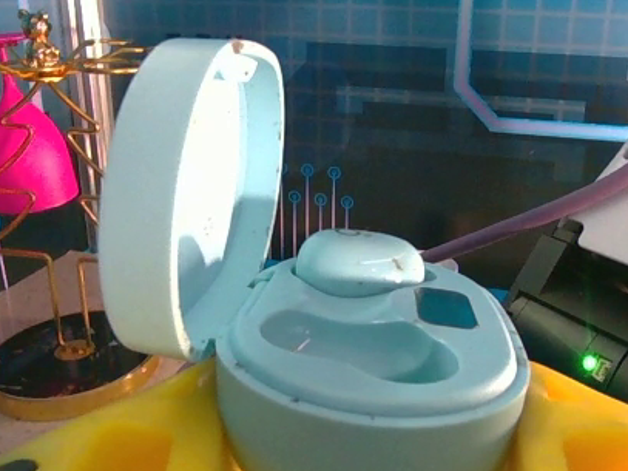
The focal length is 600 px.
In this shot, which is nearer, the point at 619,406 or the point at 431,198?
the point at 619,406

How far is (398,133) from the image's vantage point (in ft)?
2.42

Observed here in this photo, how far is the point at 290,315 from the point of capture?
82mm

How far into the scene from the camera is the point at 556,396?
7.6 centimetres

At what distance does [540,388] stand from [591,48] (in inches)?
26.10

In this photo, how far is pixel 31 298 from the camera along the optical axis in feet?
2.46

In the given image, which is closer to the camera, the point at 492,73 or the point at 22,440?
the point at 22,440

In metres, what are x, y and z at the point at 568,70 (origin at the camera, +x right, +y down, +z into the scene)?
(0.290, -0.188, 0.649)

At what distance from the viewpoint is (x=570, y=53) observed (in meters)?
0.64

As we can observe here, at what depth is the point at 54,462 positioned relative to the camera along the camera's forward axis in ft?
0.22

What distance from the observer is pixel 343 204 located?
79.7cm

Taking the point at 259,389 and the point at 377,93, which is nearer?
the point at 259,389

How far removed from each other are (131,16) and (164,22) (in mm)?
48

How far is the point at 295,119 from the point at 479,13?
0.27 metres

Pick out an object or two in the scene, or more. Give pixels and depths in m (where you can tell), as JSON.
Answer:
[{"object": "pale-blue charging case", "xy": [371, 405], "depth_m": 0.060}, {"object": "earbuds", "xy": [354, 263], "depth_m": 0.091}, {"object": "lid", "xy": [185, 207]}]

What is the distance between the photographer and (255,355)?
0.07m

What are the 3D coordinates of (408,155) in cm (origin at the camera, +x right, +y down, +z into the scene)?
(11.9, -10.1, 74.4)

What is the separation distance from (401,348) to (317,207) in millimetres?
737
